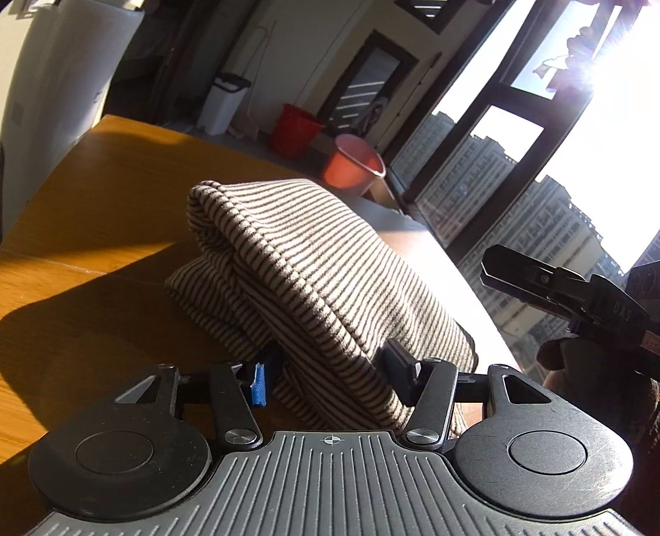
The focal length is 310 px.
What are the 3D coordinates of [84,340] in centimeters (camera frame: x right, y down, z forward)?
(-13.5, 3.6, 12.9)

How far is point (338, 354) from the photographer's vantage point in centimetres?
12.6

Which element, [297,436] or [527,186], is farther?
[527,186]

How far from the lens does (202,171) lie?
310 mm

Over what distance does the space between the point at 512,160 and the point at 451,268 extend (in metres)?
1.173

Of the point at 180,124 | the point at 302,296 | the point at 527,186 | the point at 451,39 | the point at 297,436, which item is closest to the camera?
the point at 297,436

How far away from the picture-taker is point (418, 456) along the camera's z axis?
0.056 m

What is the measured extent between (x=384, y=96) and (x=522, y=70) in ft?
3.709

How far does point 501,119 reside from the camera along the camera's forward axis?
1.394 metres

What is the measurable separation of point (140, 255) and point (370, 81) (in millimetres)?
2416

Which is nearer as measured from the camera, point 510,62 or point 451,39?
point 510,62

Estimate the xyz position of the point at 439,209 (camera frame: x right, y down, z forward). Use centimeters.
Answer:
(63.9, -38.2, 170.0)

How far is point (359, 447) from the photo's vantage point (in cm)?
6.0

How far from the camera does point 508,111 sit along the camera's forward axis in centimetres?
132.8

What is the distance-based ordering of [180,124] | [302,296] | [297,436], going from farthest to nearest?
[180,124] → [302,296] → [297,436]

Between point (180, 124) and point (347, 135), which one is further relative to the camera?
point (347, 135)

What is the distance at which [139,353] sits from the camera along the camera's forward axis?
14.7 centimetres

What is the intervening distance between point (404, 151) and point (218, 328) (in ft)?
8.012

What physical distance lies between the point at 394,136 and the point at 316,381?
255.7 cm

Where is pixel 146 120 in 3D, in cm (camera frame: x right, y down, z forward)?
(-93.8, -79.4, 124.7)

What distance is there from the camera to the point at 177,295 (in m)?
0.180

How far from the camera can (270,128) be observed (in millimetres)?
2111

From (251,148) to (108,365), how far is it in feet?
6.419
